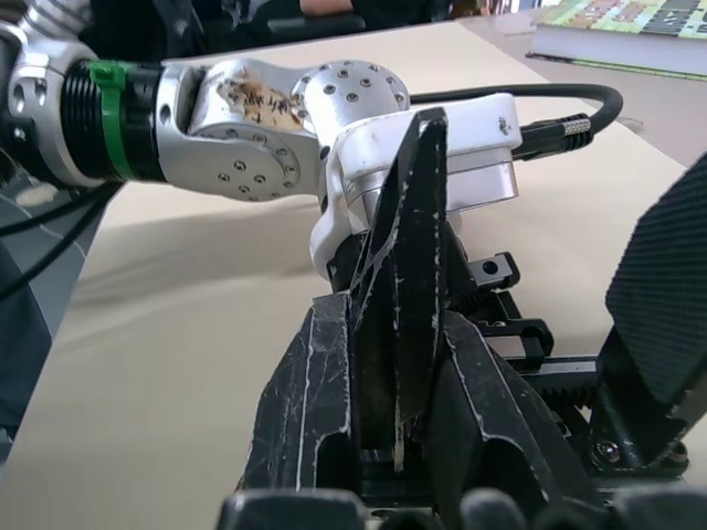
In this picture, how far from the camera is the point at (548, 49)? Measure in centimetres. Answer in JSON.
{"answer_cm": 44.4}
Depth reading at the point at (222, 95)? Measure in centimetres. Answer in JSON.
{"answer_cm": 19.0}
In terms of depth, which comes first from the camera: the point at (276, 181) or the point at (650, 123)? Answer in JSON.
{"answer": "point at (276, 181)"}
